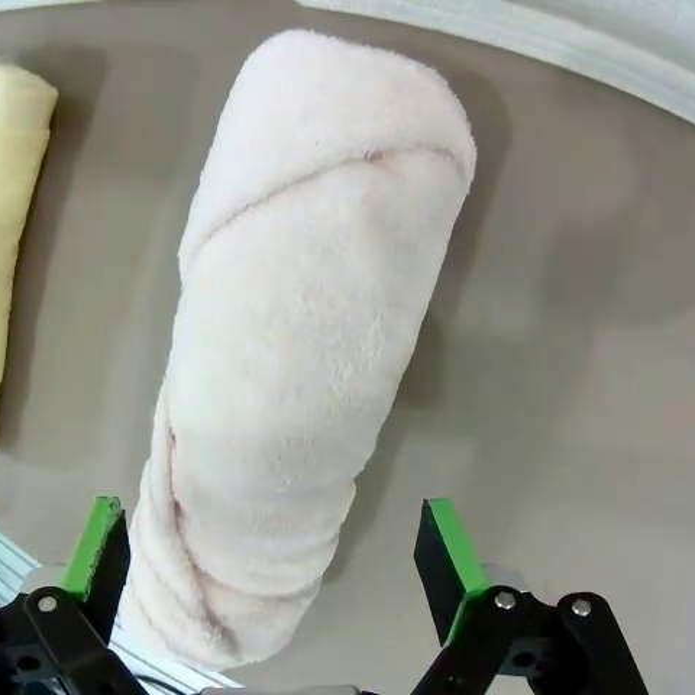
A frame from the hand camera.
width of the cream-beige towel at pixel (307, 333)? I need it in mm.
68 millimeters

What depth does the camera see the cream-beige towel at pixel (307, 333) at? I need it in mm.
132 millimeters

